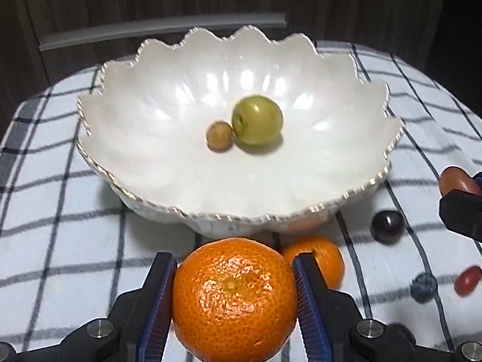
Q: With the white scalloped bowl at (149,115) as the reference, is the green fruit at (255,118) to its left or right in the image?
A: Right.
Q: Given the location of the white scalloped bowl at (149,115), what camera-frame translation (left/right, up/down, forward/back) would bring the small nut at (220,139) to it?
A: Left by 0.076 meters, then up by 0.029 meters, then forward by 0.033 meters.
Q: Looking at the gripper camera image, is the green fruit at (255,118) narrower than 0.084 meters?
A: Yes.
